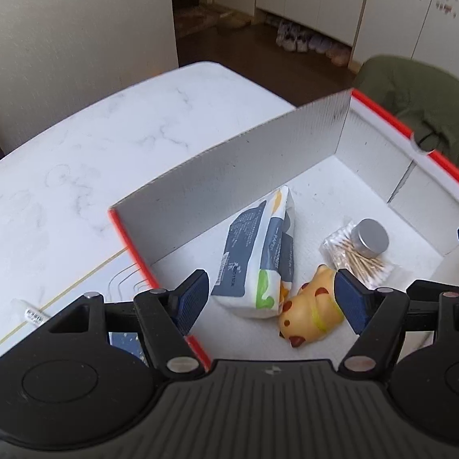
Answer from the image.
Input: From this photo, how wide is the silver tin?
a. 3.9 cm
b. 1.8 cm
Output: a
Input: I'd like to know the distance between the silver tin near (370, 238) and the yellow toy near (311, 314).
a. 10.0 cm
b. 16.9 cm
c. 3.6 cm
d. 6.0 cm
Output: a
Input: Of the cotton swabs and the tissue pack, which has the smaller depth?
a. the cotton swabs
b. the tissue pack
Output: b
